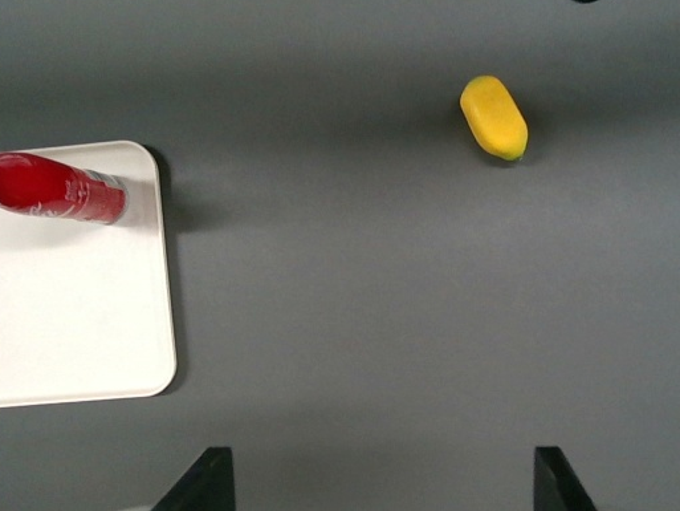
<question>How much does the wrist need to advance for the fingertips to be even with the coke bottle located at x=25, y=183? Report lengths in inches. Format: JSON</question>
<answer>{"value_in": 10.6}</answer>
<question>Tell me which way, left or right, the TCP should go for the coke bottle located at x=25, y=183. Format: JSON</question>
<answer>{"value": "left"}</answer>
